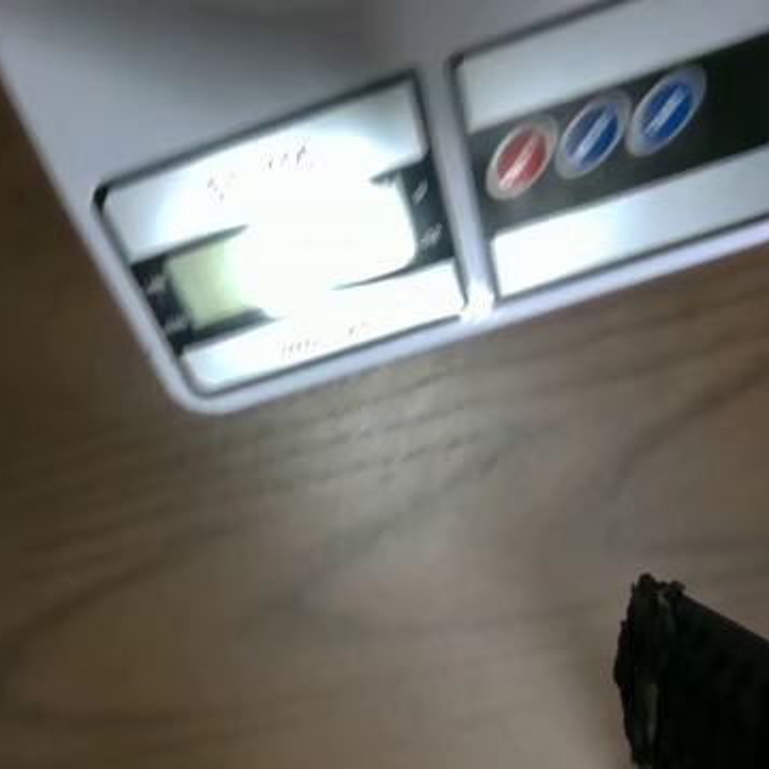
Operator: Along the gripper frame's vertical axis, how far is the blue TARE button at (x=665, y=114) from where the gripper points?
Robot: 6.0 centimetres up
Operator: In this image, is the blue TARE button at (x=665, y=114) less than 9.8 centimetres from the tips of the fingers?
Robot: no
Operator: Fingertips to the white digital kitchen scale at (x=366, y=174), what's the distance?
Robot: 9.0 centimetres
